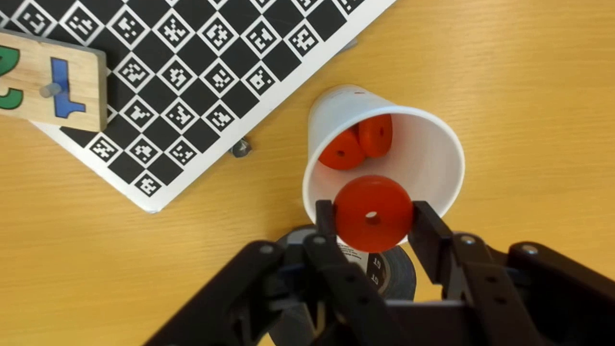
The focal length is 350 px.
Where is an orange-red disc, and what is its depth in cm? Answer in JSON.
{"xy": [342, 156], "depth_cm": 26.5}
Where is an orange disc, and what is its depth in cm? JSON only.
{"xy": [372, 203], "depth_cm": 15.5}
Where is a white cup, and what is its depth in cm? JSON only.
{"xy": [424, 161], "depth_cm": 23.0}
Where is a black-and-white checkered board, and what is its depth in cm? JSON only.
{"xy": [210, 58], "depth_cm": 23.7}
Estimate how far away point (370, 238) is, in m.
0.161
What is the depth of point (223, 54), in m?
0.237
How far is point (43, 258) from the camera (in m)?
0.315
